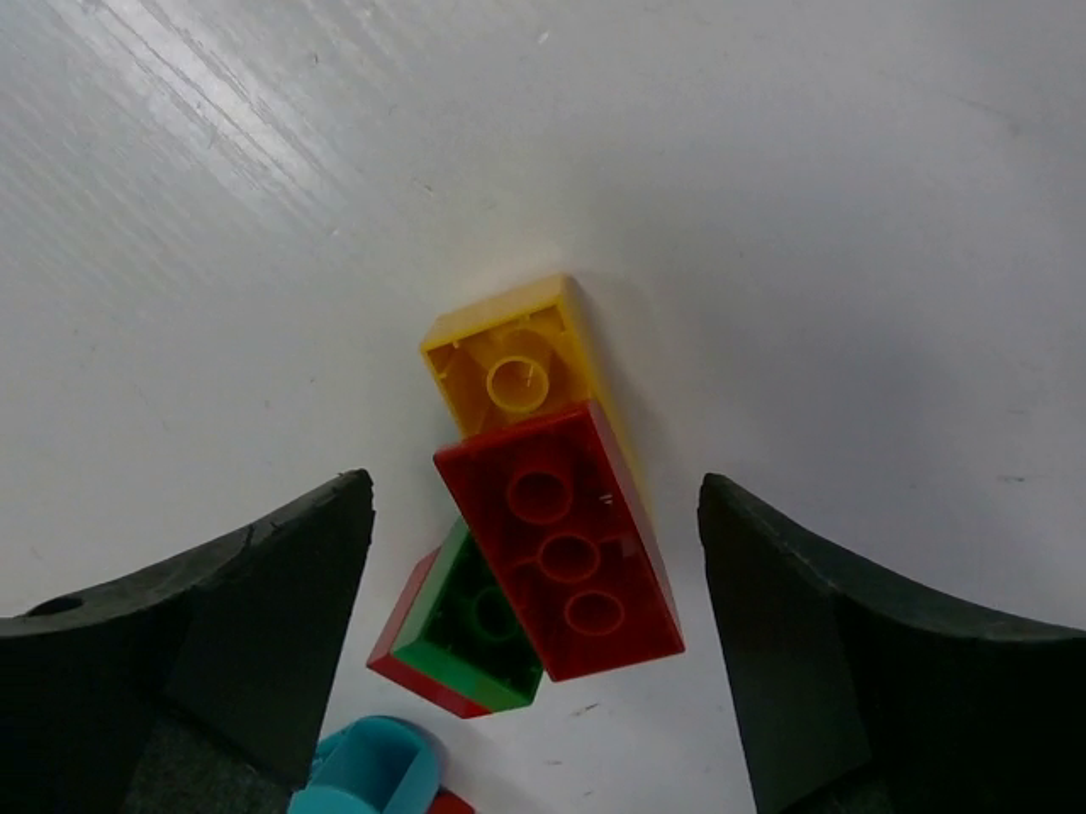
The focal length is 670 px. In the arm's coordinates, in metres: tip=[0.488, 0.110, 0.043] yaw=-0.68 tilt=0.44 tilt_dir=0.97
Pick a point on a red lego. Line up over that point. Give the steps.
Red lego: pixel (545, 492)
Going straight down, the gripper lands at: (532, 486)
Error right in the picture ≈ 0.004 m
Error up in the picture ≈ 0.008 m
Picture right, in the arm's axes = (cos(yaw), sin(yaw)) = (cos(-0.68), sin(-0.68)) = (0.778, -0.629)
Picture up, in the arm's axes = (-sin(yaw), cos(yaw)) = (0.629, 0.778)
Move = error right · picture right + error up · picture up = 0.004 · (0.778, -0.629) + 0.008 · (0.629, 0.778) = (0.008, 0.004) m
New position = tip + move = (0.488, 0.110) + (0.008, 0.004) = (0.496, 0.114) m
Distance to move = √(0.008² + 0.004²) = 0.009 m
Lined up to begin with (within 0.02 m)? 0.009 < 0.02, so yes
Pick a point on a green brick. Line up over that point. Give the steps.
Green brick: pixel (462, 635)
Going straight down, the gripper lands at: (532, 486)
Error right in the picture ≈ -0.015 m
Error up in the picture ≈ -0.032 m
Picture right, in the arm's axes = (cos(yaw), sin(yaw)) = (cos(-0.68), sin(-0.68)) = (0.778, -0.629)
Picture up, in the arm's axes = (-sin(yaw), cos(yaw)) = (0.629, 0.778)
Move = error right · picture right + error up · picture up = -0.015 · (0.778, -0.629) + (-0.032) · (0.629, 0.778) = (-0.032, -0.015) m
New position = tip + move = (0.488, 0.110) + (-0.032, -0.015) = (0.456, 0.095) m
Distance to move = √((-0.032)² + (-0.015)²) = 0.035 m
Lined up to begin with (within 0.02 m)? 0.035 ≥ 0.02, so no
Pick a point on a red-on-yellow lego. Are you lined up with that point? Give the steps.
Red-on-yellow lego: pixel (511, 356)
Going straight down, the gripper lands at: (532, 486)
Error right in the picture ≈ -0.004 m
Error up in the picture ≈ 0.032 m
Picture right, in the arm's axes = (cos(yaw), sin(yaw)) = (cos(-0.68), sin(-0.68)) = (0.778, -0.629)
Picture up, in the arm's axes = (-sin(yaw), cos(yaw)) = (0.629, 0.778)
Move = error right · picture right + error up · picture up = -0.004 · (0.778, -0.629) + 0.032 · (0.629, 0.778) = (0.017, 0.027) m
New position = tip + move = (0.488, 0.110) + (0.017, 0.027) = (0.505, 0.137) m
Distance to move = √(0.017² + 0.027²) = 0.032 m
Lined up (within 0.02 m)? 0.032 ≥ 0.02, so no
